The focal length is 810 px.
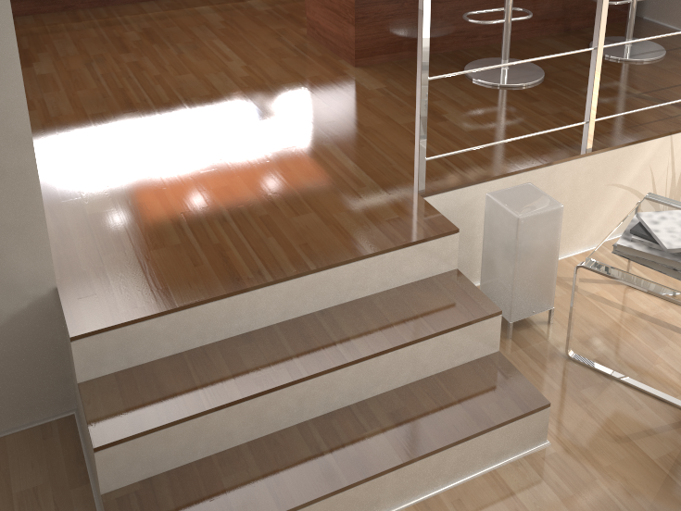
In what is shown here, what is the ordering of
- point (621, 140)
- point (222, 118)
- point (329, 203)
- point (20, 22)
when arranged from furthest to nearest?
point (20, 22)
point (222, 118)
point (621, 140)
point (329, 203)

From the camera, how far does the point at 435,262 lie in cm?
267

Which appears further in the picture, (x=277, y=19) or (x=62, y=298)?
(x=277, y=19)

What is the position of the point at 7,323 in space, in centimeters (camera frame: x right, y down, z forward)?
(-94, 18, 241)

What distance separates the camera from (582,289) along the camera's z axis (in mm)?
3138

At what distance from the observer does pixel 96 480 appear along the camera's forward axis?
2264mm

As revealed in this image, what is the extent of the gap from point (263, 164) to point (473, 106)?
1.03 m

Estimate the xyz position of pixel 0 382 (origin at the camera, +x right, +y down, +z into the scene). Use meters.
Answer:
(-0.98, 0.36, 2.49)

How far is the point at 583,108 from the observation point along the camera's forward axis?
3467mm

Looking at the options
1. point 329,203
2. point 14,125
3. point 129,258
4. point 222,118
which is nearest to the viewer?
point 14,125

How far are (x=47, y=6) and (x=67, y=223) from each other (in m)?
2.66

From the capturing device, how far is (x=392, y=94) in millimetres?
3626

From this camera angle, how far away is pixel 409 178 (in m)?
2.94

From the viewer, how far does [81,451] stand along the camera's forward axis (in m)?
2.52

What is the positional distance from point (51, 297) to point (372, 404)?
966 mm

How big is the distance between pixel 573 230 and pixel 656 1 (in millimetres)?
2038

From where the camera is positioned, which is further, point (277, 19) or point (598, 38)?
point (277, 19)

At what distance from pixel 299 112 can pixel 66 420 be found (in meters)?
1.53

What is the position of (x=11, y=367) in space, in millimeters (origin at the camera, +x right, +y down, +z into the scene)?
(-948, 311, 2483)

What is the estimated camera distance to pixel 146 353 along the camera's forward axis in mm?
2354

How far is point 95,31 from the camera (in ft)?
14.7

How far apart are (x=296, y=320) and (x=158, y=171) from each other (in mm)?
887

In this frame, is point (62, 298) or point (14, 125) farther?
point (62, 298)
